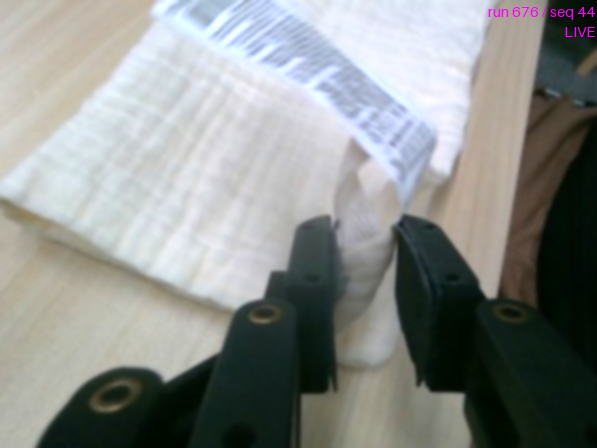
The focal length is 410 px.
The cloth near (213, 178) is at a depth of 15.4 cm.
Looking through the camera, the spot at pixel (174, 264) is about 13.5 cm away.
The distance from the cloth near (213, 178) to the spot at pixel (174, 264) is 3.7 cm.
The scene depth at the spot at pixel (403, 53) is 19.7 cm.
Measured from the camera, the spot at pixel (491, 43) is 21.5 cm away.
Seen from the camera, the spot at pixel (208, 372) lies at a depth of 6.7 cm.
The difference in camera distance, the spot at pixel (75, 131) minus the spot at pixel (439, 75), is -5.2 cm.
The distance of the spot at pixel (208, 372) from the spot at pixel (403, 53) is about 18.3 cm.
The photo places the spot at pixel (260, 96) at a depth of 17.5 cm.
